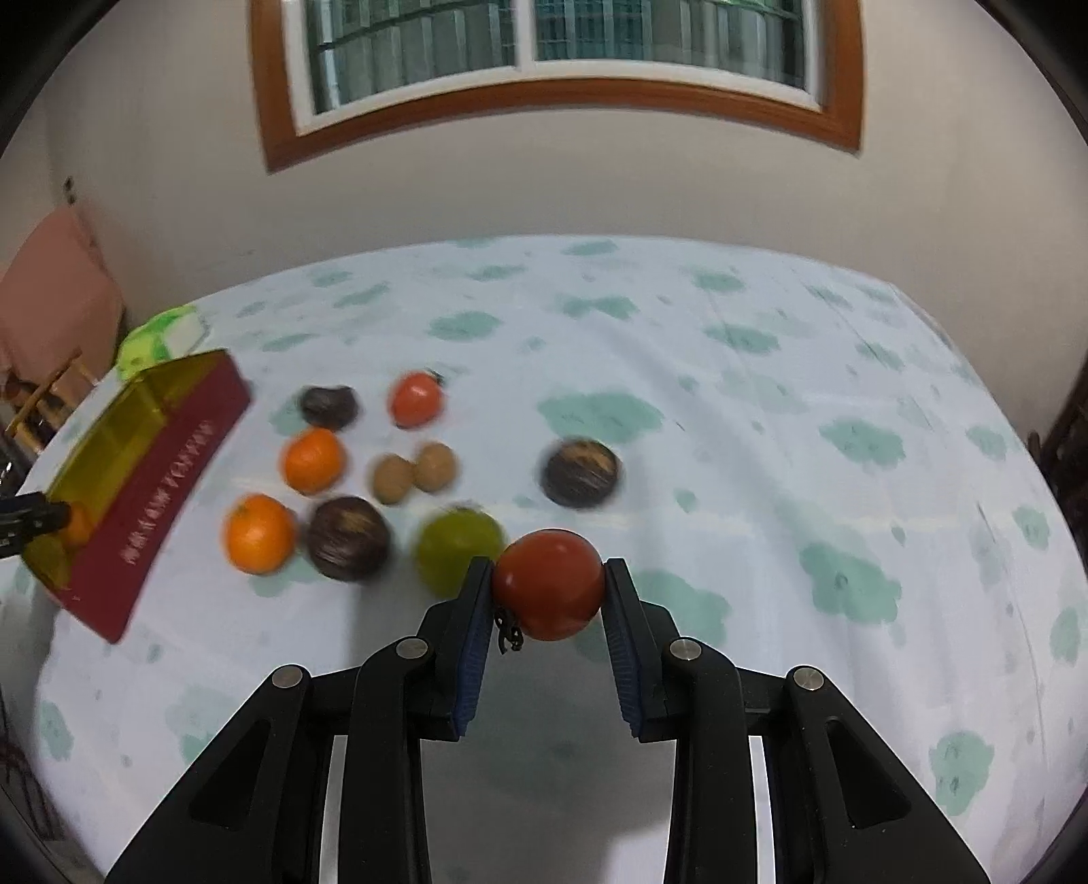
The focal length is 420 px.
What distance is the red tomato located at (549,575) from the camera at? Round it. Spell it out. eleven centimetres
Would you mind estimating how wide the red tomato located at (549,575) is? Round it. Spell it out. three centimetres
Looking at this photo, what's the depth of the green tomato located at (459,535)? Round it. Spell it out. fifteen centimetres
